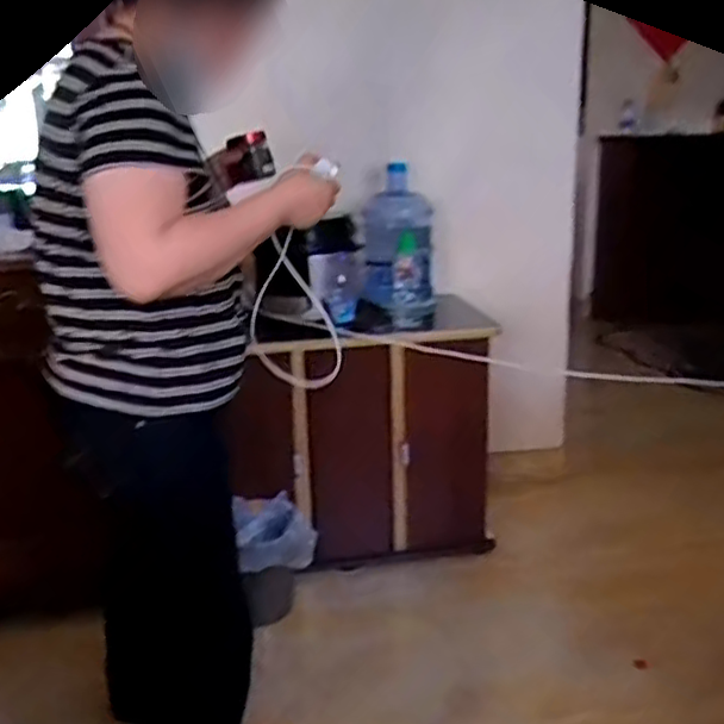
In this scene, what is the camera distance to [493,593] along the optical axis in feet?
6.409

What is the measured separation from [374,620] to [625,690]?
600 mm

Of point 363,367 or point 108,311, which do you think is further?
point 363,367

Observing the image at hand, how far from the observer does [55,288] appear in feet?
3.299

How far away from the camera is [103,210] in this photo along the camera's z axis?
87.1 cm

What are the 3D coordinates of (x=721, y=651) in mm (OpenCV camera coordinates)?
(753, 608, 1607)

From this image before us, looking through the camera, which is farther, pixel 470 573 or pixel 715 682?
pixel 470 573

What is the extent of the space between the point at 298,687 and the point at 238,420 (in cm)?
58.2

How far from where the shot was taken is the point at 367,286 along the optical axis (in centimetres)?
181.2

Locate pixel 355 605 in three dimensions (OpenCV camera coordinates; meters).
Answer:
(-0.016, 0.604, 1.901)

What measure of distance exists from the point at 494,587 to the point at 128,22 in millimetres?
1561

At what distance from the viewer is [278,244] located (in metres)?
1.090

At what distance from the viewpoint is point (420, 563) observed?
1976 mm

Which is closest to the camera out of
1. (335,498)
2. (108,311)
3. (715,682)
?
(108,311)

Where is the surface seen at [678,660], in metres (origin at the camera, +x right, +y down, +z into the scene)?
(0.662, 0.625, 1.605)

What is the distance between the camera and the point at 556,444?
2435 millimetres

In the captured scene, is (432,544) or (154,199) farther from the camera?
(432,544)

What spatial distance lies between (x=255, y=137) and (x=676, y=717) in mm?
1429

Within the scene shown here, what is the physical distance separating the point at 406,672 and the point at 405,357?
0.659m

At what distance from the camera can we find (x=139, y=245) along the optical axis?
0.871 m

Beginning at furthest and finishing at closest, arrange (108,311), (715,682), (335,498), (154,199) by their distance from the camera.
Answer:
(335,498) > (715,682) > (108,311) > (154,199)

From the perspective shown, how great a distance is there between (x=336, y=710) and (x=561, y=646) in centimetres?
64.6

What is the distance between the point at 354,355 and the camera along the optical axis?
1733 millimetres
